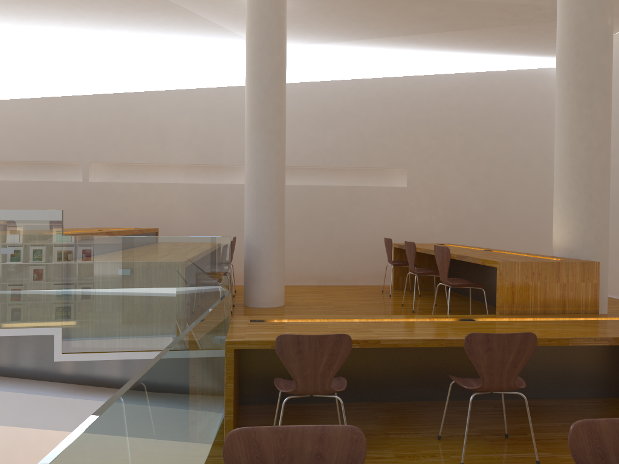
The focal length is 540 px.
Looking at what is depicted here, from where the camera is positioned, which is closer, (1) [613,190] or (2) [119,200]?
(1) [613,190]

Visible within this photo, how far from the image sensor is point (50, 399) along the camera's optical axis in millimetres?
3474

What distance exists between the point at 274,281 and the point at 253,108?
1781mm

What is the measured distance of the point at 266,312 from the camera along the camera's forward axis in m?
5.17

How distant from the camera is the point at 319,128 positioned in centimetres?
738

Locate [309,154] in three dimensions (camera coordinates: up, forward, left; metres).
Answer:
(1.06, 7.37, 0.00)

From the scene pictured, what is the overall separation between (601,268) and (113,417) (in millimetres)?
4143

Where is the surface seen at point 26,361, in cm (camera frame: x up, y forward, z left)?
(-89, 369, 195)

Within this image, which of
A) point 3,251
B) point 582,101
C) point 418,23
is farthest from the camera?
point 418,23

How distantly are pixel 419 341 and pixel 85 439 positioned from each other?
2.11 meters

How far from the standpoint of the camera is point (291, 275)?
24.2 ft

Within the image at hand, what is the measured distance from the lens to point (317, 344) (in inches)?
105

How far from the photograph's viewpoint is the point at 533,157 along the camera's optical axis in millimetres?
7650

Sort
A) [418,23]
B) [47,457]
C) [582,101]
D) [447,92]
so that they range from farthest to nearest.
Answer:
[447,92] > [418,23] > [582,101] > [47,457]

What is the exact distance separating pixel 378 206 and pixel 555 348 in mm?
3903

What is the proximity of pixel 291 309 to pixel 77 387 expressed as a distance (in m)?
2.23

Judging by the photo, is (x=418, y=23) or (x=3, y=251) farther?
(x=418, y=23)

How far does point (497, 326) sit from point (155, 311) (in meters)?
2.23

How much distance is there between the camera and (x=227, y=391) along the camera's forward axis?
115 inches

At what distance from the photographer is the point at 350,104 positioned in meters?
7.41

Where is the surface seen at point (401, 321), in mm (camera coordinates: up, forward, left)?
(-590, 3521, -605)

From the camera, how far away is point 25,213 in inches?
136

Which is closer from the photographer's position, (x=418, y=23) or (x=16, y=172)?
(x=418, y=23)
